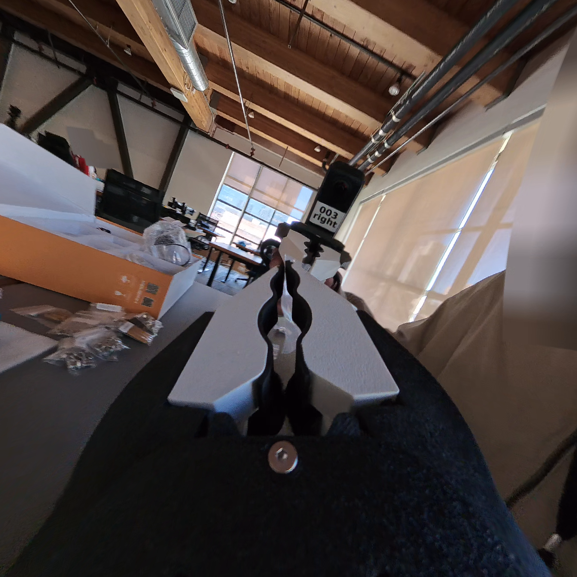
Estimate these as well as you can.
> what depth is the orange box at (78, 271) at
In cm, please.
37.3cm
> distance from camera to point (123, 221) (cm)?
209.7cm
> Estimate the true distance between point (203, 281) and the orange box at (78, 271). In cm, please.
365.2cm
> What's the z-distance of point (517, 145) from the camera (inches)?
79.6in
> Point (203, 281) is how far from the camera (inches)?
152.5in
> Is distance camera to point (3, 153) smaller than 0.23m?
nope
